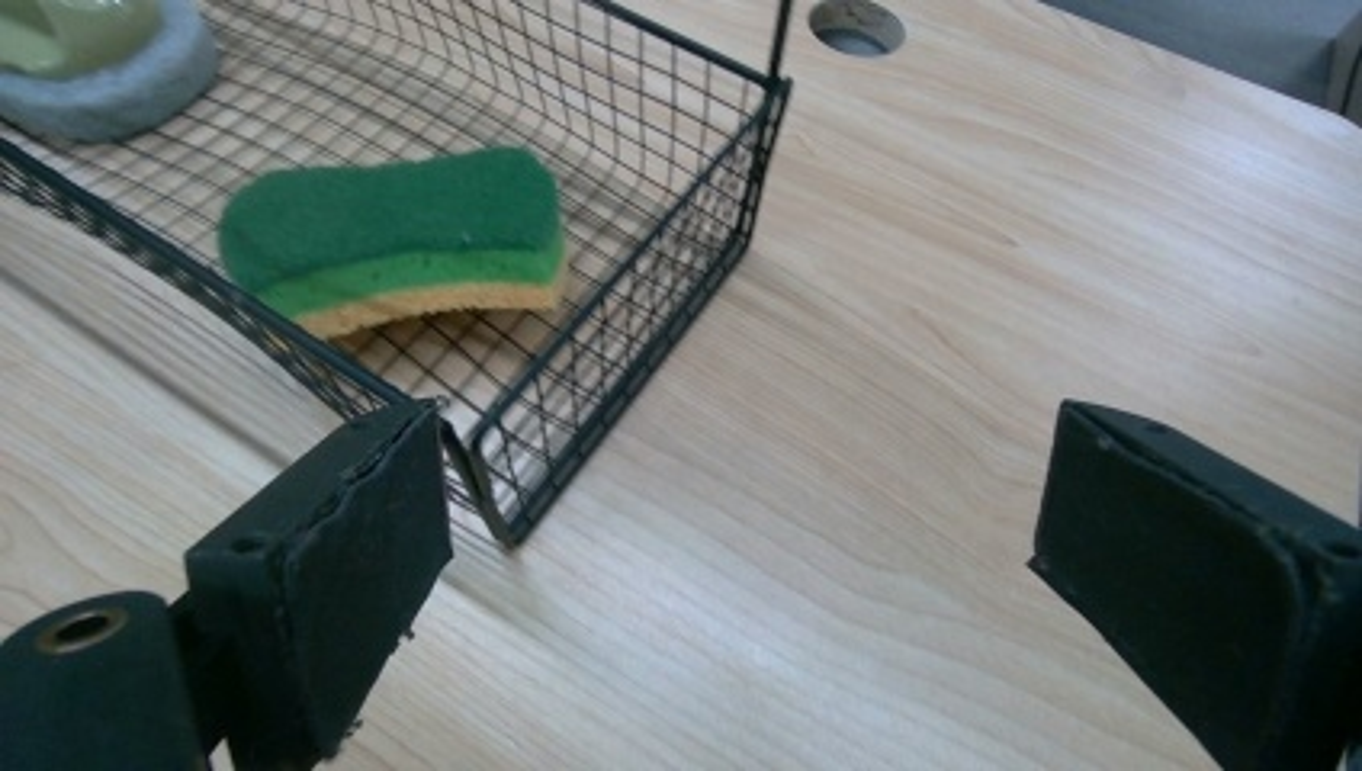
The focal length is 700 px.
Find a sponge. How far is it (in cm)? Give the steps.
Location: (367, 248)
Opposite edges: (227, 262), (560, 227)
Span in pixels = √((560 - 227)² + (262 - 227)²) = 335 px
Actual span ≈ 9.6 cm
Distance = focal length · actual span / span in pixels = 700 · 9.6 / 335 = 20.1 cm
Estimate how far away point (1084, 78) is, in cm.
34.5
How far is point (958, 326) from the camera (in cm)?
26.1
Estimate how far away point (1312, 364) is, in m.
0.266
